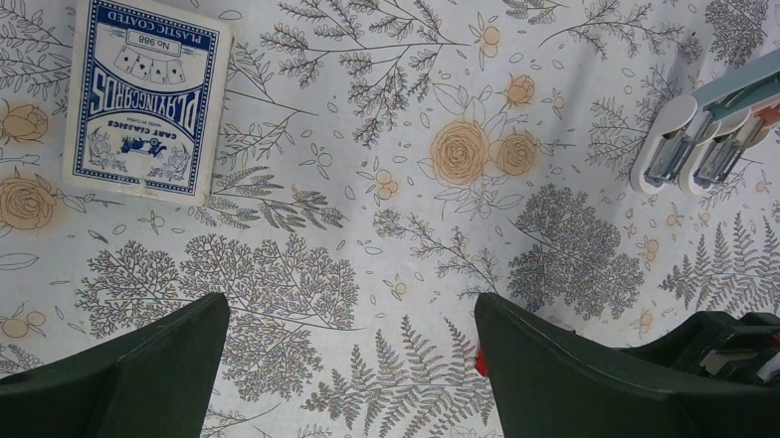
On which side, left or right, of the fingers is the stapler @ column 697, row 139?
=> right
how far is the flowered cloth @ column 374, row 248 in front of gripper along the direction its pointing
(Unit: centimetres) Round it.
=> Roughly 9 cm.
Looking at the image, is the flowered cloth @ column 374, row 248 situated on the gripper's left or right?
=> From what I can see, right.
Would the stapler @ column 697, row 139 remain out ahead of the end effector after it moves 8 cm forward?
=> Yes
